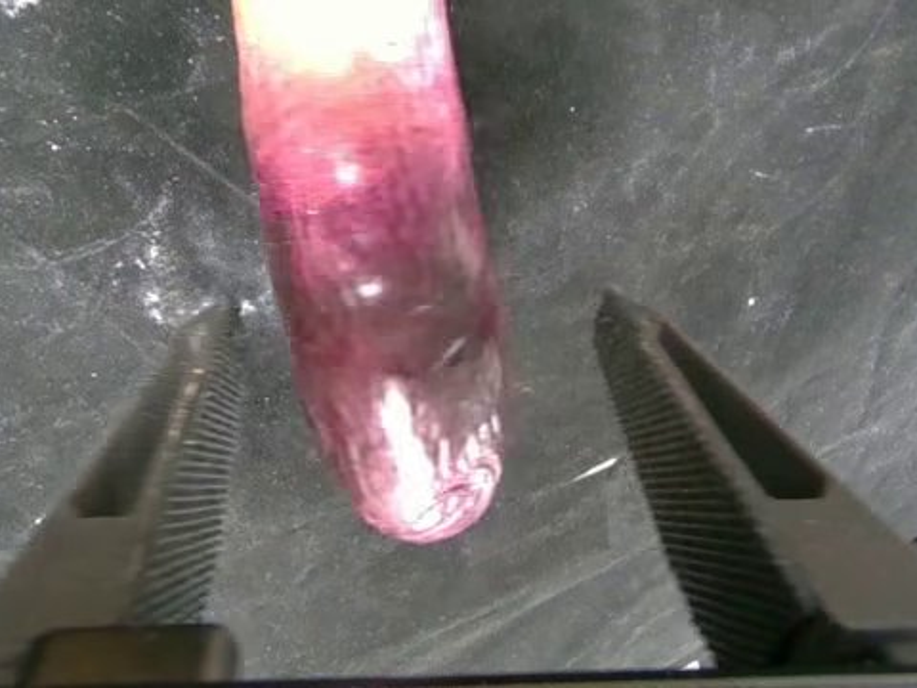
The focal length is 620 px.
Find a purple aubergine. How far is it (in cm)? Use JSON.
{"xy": [354, 121], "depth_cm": 8.7}
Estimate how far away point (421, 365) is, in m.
0.102
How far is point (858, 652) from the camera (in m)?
0.061
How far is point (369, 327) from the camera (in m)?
0.099
